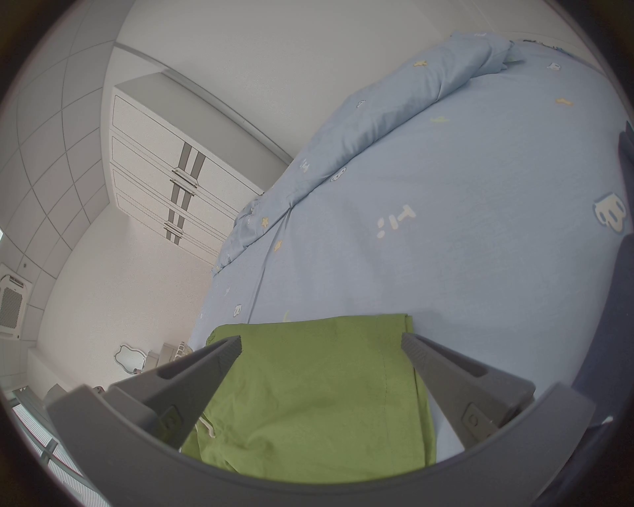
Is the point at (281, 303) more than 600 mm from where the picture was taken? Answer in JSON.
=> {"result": false}
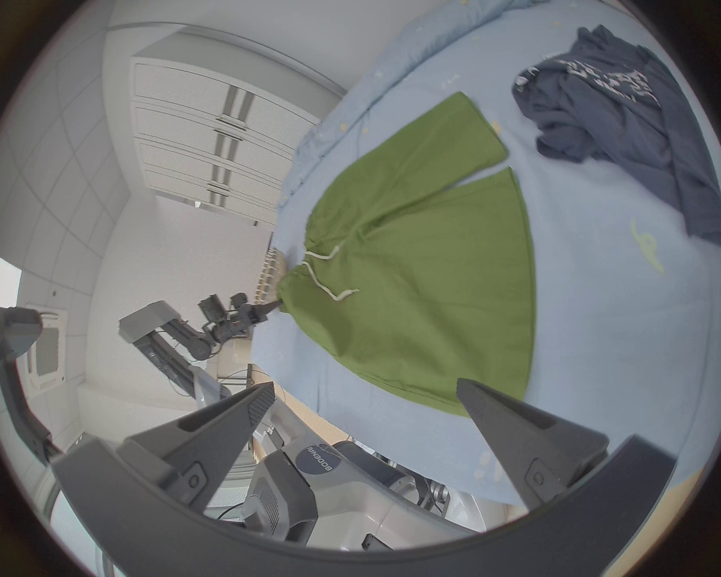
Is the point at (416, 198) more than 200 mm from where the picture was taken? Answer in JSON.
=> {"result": true}
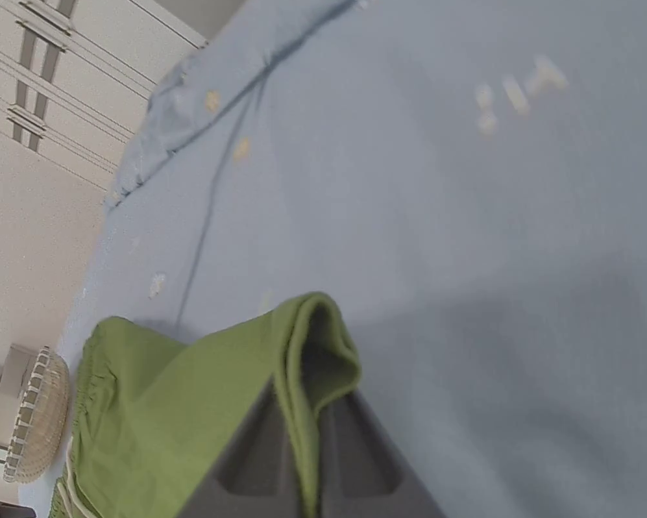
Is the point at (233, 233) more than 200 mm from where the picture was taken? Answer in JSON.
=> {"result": true}
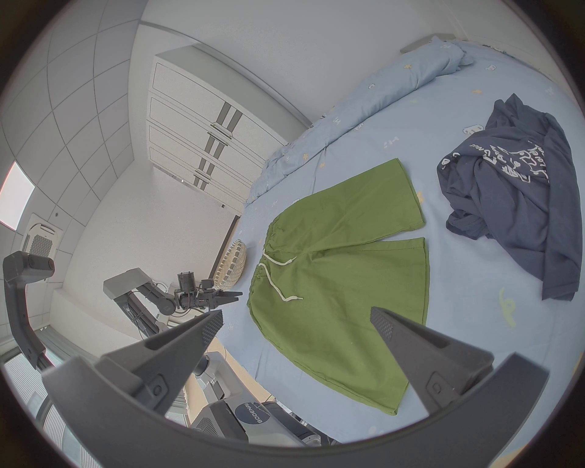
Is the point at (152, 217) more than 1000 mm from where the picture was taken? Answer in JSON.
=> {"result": true}
